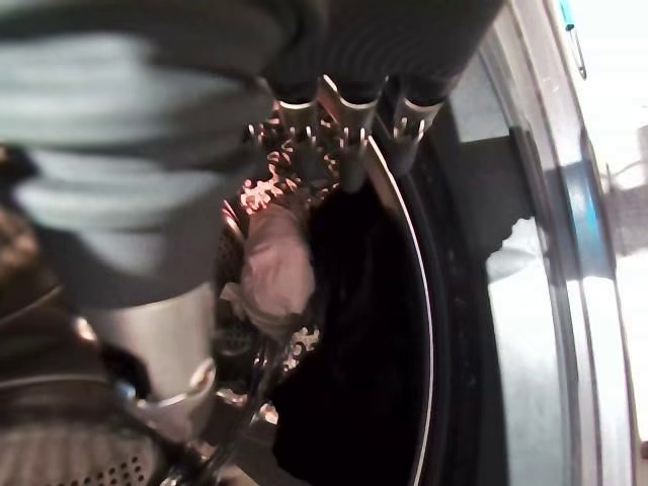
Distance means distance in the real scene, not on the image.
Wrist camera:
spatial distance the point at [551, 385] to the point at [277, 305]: 25 centimetres
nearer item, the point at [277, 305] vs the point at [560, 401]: the point at [560, 401]
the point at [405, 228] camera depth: 21 centimetres
